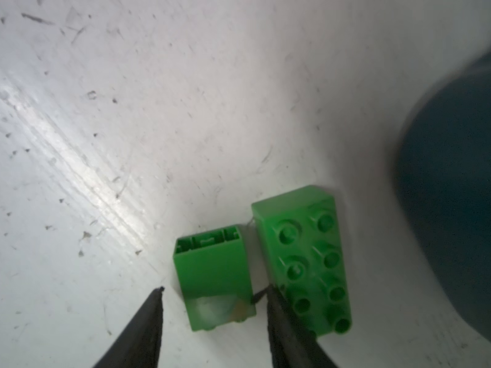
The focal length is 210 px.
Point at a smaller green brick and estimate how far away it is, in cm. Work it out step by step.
Position in the image: (209, 254)
Endpoints: (181, 286), (248, 271)
Apparent size = √((248 - 181)² + (286 - 271)²) = 69 px
True size ≈ 3.1 cm
Depth = focal length × true size / apparent size = 210 × 3.1 / 69 = 9.4 cm
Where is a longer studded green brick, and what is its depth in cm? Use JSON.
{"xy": [295, 217], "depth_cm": 8.6}
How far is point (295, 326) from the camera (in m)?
0.07
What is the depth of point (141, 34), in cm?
8.5
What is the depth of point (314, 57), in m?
0.09
